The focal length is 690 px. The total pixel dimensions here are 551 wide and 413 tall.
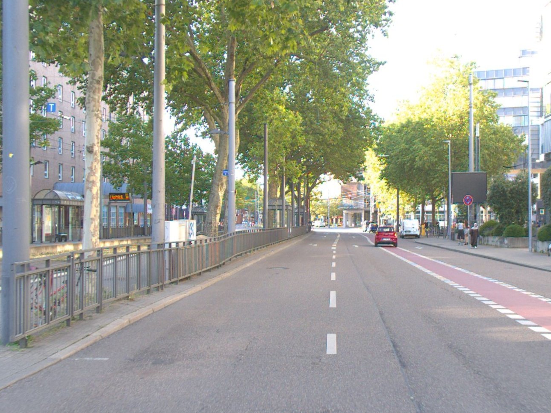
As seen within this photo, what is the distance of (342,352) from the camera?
790 cm

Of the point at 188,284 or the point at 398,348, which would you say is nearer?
the point at 398,348

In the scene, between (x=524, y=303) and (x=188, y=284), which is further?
(x=188, y=284)

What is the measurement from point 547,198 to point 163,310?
26658 millimetres

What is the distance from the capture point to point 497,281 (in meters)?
18.3

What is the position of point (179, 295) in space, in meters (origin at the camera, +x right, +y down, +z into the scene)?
(-1.88, 1.66, 13.61)

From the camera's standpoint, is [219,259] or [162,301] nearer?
[162,301]

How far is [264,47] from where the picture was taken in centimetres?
1298

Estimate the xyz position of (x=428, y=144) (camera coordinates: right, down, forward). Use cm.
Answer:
(1770, -679, 7907)

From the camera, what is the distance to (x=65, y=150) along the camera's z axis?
78.9m

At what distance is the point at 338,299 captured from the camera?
1358cm

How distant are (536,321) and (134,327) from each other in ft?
20.3

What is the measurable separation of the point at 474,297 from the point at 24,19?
32.7 ft

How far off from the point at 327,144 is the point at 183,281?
40.6 m

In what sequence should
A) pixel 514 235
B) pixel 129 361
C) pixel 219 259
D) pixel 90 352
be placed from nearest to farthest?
pixel 129 361
pixel 90 352
pixel 219 259
pixel 514 235

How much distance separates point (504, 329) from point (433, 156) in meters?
70.1

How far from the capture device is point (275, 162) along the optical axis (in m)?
51.0

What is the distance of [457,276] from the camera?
66.2 ft

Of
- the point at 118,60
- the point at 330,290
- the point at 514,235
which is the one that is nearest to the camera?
the point at 118,60

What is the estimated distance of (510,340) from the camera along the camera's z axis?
8.94 metres

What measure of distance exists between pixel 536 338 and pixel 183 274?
9652 millimetres

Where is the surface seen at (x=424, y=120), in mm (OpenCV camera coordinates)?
(16798, -9277, 77041)

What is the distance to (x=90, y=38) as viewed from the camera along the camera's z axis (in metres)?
12.2
